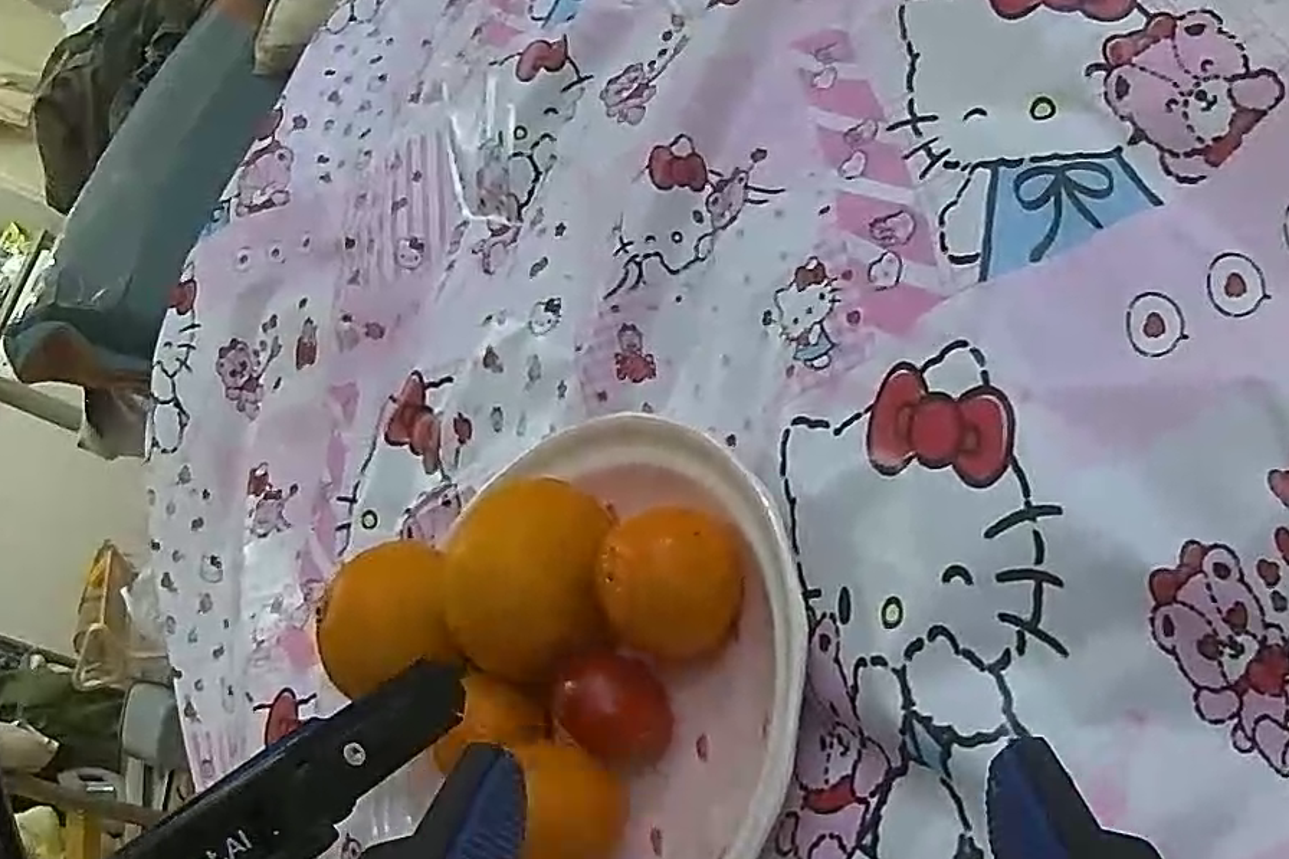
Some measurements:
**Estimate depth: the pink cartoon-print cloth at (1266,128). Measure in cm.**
17.2 cm.

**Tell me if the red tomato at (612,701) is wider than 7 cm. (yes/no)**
No.

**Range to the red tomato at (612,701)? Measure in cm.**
24.6 cm.

